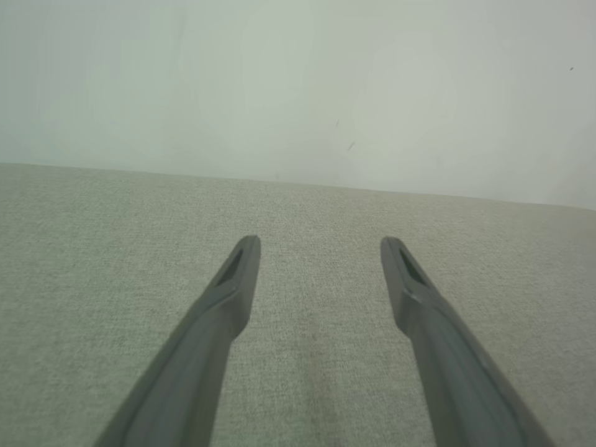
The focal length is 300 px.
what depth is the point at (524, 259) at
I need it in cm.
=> Close to 26.5 centimetres.
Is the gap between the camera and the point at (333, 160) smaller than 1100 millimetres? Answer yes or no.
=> yes
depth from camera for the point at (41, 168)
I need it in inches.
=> About 11.9 inches.
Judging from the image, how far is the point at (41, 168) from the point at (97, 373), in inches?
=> roughly 10.7 inches
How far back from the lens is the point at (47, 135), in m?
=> 0.426 metres or so.
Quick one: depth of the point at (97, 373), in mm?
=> It's roughly 126 millimetres from the lens.
